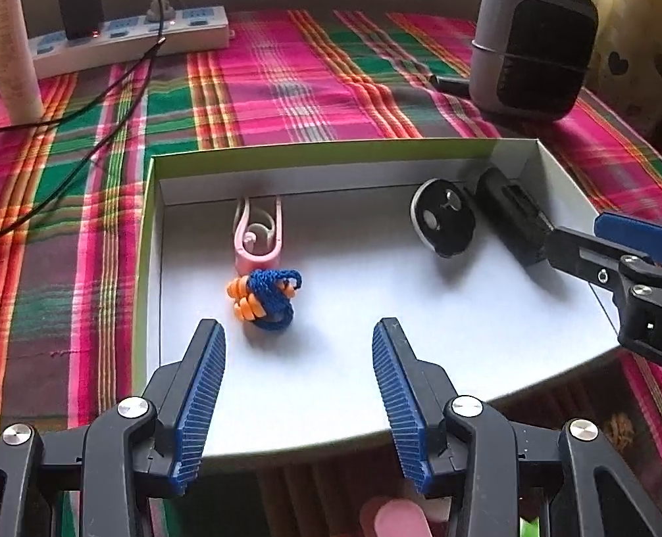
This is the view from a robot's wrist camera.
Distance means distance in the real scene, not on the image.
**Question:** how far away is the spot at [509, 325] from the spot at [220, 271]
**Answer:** Roughly 14.4 cm.

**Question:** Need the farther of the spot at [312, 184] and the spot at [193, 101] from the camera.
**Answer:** The spot at [193, 101] is the farther one.

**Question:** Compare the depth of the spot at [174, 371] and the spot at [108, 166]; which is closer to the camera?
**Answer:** The spot at [174, 371] is the nearer one.

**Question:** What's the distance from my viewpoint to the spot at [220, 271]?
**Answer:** The depth is 18.7 cm.

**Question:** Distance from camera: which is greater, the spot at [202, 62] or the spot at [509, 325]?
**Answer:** The more distant is the spot at [202, 62].

